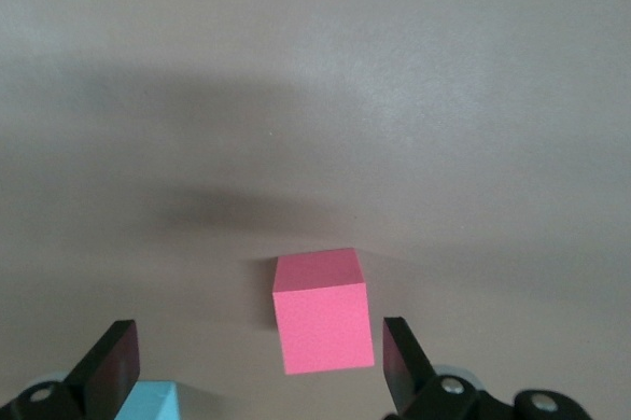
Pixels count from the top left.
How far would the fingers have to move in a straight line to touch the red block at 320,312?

It measures 103 millimetres.

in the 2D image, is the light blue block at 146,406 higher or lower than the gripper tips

In the 2D image, the light blue block at 146,406 appears lower than the gripper tips.

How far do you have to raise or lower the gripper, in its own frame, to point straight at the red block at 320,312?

Go 39 millimetres down.

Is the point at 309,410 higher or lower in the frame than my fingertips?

In the frame, the point at 309,410 appears lower than the fingertips.

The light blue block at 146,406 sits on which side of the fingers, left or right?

Looks like left.

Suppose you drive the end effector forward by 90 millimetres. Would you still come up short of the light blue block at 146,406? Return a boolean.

true

